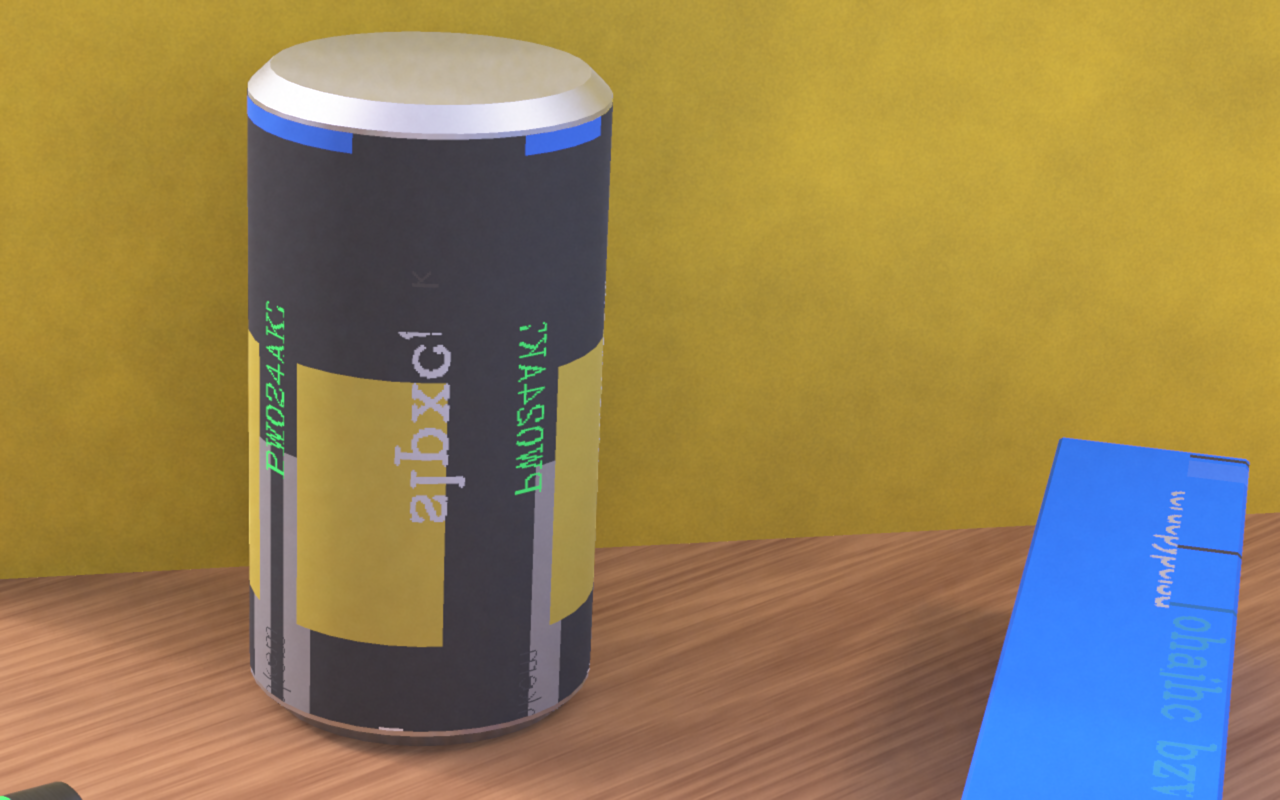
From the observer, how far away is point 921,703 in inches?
21.47

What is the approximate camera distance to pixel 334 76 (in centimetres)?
49.4

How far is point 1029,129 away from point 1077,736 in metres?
0.195

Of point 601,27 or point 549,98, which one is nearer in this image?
point 549,98

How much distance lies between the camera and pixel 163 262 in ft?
1.862

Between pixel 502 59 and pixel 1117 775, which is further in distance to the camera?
pixel 502 59

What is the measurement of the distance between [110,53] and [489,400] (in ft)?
0.387

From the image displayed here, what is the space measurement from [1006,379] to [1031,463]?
22 millimetres

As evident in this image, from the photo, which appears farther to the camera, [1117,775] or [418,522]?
[418,522]

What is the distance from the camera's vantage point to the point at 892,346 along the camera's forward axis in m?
0.612

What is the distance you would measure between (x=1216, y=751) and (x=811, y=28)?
203 millimetres

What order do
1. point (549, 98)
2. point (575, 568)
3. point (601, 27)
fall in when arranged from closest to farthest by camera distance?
point (549, 98), point (575, 568), point (601, 27)

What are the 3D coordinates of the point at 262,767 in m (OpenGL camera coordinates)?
(-0.069, -0.067, -0.508)

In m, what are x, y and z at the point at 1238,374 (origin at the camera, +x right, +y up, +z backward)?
(0.136, 0.006, -0.635)

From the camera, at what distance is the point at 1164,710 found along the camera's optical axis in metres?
0.453

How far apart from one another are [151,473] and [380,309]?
11.6cm

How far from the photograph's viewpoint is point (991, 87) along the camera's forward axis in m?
0.597

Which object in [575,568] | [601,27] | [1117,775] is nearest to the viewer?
[1117,775]

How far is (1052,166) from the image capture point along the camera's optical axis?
1.989ft

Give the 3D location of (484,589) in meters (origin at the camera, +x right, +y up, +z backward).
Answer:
(-0.028, -0.034, -0.507)

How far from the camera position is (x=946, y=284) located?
0.610 m

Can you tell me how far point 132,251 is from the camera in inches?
22.25

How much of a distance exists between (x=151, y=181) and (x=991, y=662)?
0.640 feet
